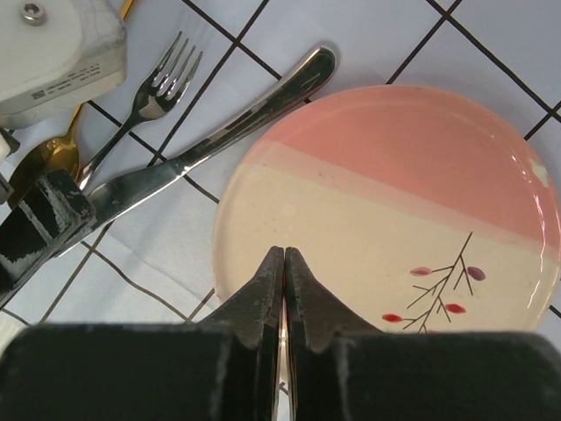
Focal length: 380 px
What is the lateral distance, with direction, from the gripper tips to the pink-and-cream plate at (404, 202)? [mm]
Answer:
Measured left/right from the fingertips, the pink-and-cream plate sits 71 millimetres to the right.
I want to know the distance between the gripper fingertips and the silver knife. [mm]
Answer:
Measured from the fingertips, the silver knife is 106 millimetres away.
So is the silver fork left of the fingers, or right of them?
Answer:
The silver fork is positioned to the gripper's left.
